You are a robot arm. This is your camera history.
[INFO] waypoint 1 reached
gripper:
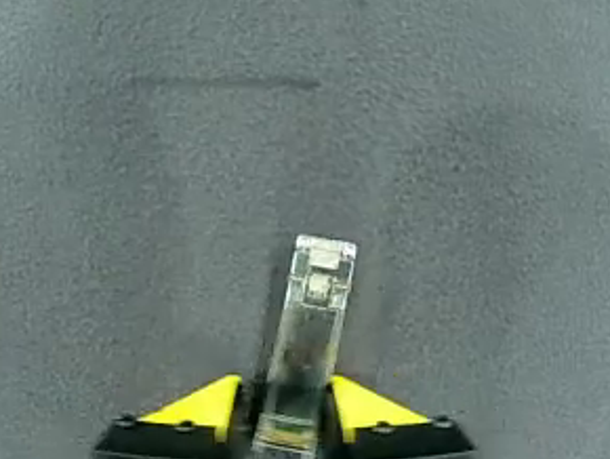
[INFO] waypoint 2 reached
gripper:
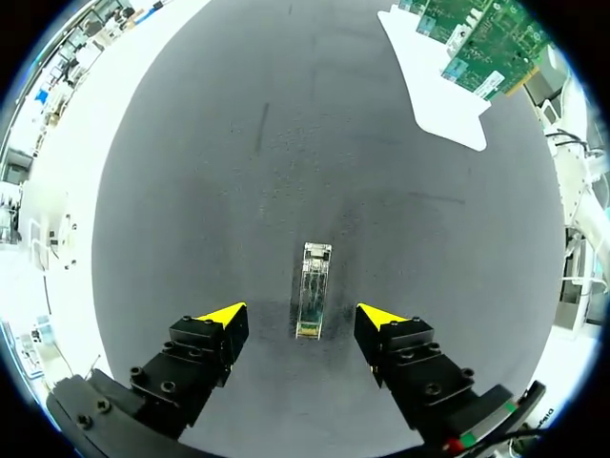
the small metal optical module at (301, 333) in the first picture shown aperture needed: 1.5 centimeters
